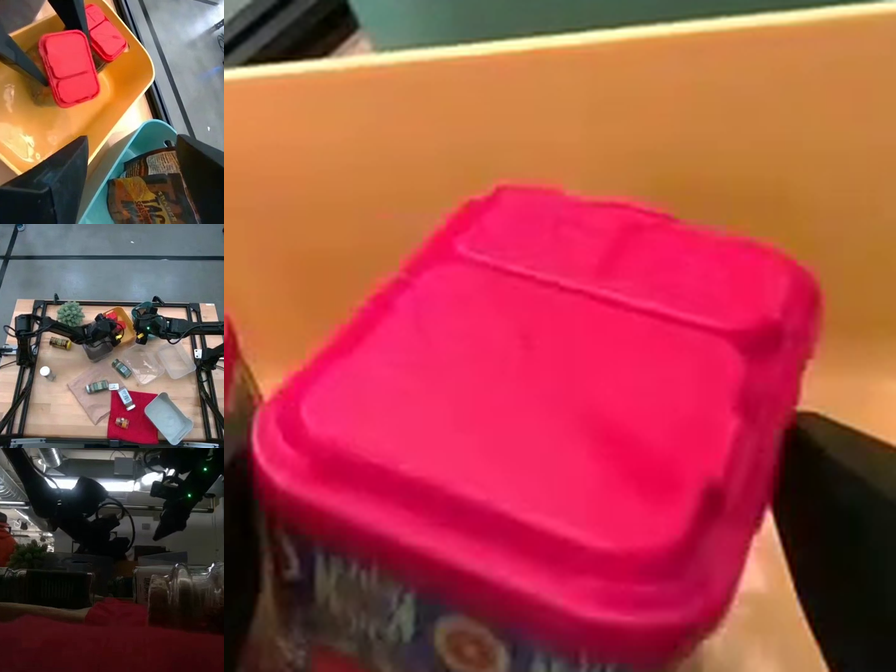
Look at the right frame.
In the real scene, the spot at (623, 375) and the spot at (310, 588) are separated by four centimetres, point to point.
The spot at (310, 588) lies at roughly nine centimetres from the camera.
The camera sees the red-lidded tin at (532, 454) at a depth of nine centimetres.
The camera's distance to the spot at (623, 375) comes out to ten centimetres.
